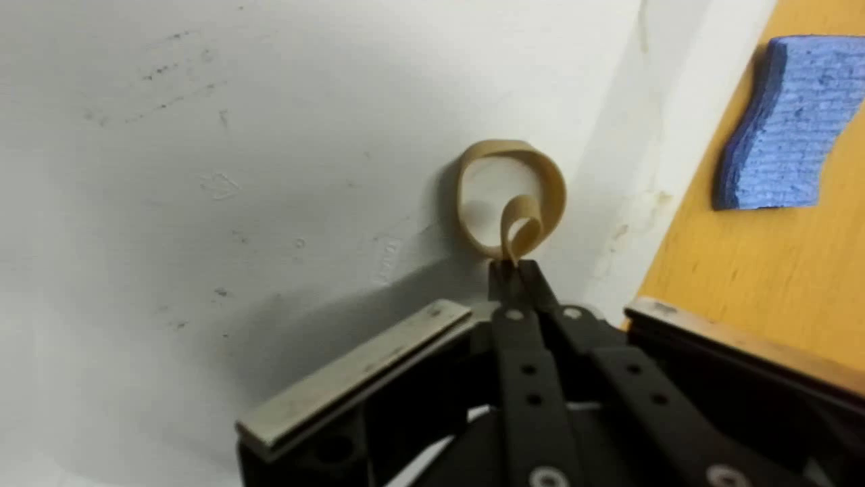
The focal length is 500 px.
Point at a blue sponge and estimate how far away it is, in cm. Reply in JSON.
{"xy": [790, 129], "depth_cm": 32.0}
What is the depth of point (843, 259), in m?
0.383
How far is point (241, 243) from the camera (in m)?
0.185
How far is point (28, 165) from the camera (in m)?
0.168
